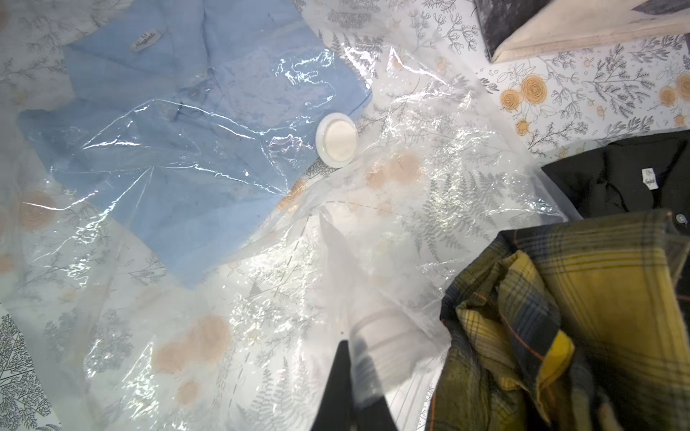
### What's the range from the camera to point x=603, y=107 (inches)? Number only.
13.8

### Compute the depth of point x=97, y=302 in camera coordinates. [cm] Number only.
25.5

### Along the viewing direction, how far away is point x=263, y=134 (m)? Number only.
0.287

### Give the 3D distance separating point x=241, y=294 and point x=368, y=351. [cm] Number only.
15.1

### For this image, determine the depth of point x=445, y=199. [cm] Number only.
31.1

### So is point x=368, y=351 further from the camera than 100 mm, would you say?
yes

